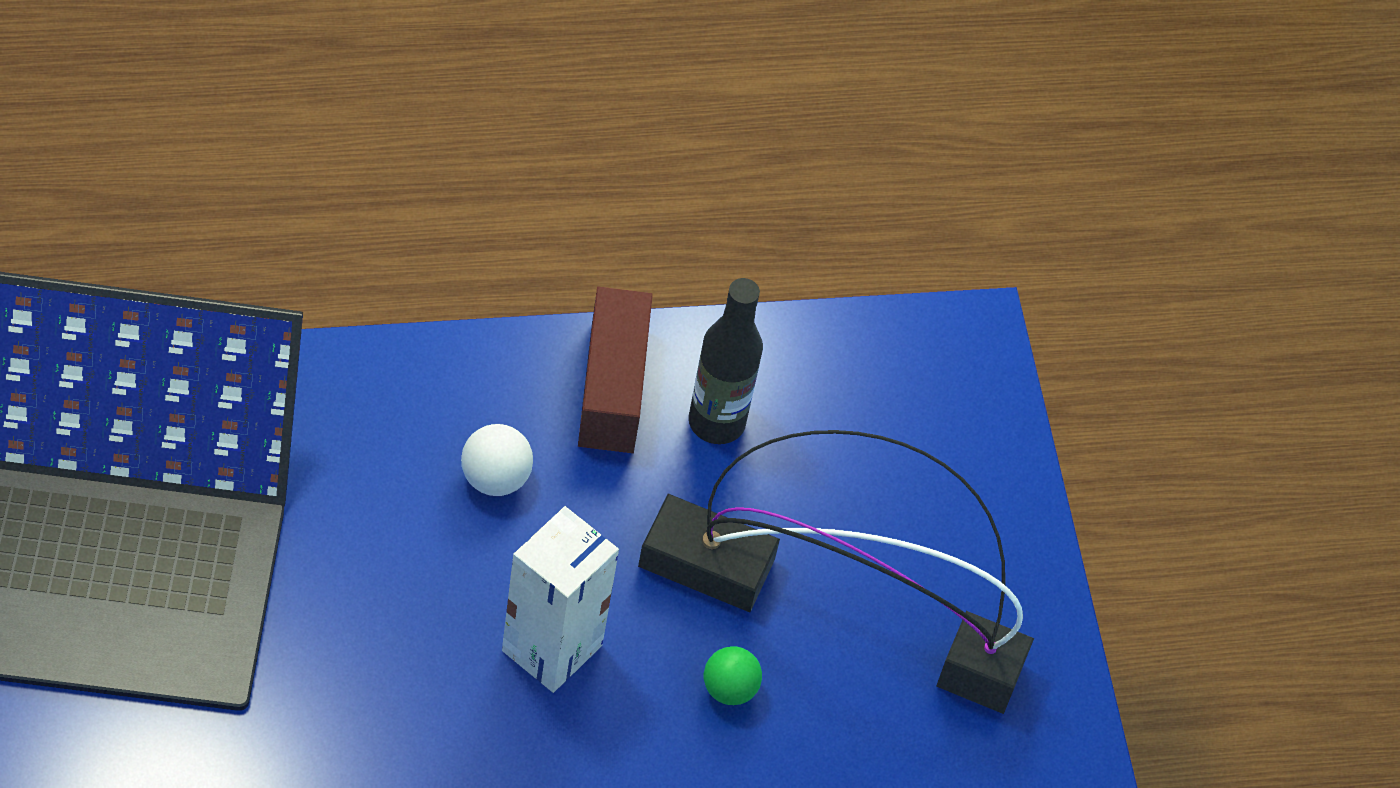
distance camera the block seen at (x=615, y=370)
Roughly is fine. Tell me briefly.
3.2 m.
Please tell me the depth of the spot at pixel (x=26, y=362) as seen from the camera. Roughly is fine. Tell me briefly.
Roughly 3.1 m.
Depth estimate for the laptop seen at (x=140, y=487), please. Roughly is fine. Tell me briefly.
Around 3.2 m.
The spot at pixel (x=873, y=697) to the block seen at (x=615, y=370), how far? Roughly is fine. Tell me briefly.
About 0.4 m, straight-line.
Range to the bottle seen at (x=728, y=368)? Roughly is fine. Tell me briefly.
It's about 3.2 m away.
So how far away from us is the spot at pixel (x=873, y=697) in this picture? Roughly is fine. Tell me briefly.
Somewhere near 3.2 m.
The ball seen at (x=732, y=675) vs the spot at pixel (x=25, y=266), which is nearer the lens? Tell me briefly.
The ball seen at (x=732, y=675), by the look of it.
